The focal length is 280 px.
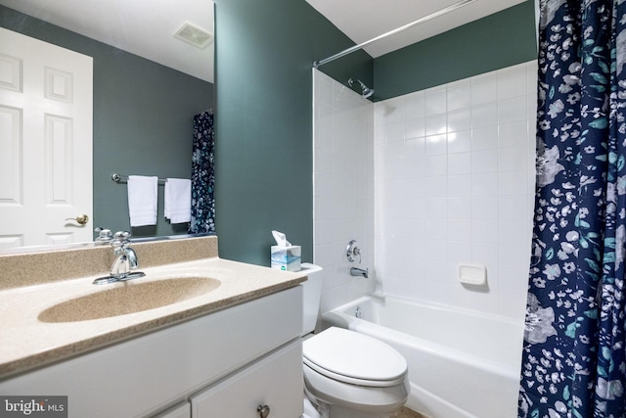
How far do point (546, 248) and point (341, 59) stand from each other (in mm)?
1717

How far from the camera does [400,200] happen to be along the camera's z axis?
88.0 inches

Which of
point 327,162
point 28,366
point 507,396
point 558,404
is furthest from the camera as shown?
point 327,162

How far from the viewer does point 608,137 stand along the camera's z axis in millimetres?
864

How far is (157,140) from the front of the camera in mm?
1093

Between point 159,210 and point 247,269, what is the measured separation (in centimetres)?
42

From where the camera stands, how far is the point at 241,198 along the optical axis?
1357 millimetres

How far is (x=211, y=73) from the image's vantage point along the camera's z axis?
1.26 metres

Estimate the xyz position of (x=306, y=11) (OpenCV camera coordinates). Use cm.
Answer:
(-4, -123, 175)

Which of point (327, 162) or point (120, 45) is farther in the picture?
point (327, 162)

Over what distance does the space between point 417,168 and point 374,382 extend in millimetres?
1575

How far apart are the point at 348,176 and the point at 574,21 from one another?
134 cm

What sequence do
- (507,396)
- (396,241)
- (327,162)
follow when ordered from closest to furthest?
(507,396) < (327,162) < (396,241)

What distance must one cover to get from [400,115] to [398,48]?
535mm

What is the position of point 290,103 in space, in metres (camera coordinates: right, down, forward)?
(-0.13, -0.62, 1.63)

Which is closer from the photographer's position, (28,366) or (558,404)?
(28,366)

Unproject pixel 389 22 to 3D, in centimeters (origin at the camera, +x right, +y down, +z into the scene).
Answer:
(53, -129, 194)

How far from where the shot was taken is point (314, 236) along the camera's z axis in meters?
1.77

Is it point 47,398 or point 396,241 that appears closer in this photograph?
point 47,398

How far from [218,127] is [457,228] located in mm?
1695

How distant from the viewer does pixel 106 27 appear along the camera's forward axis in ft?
3.21

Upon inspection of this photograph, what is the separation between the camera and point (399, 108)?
88.3 inches

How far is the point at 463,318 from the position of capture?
1904 millimetres
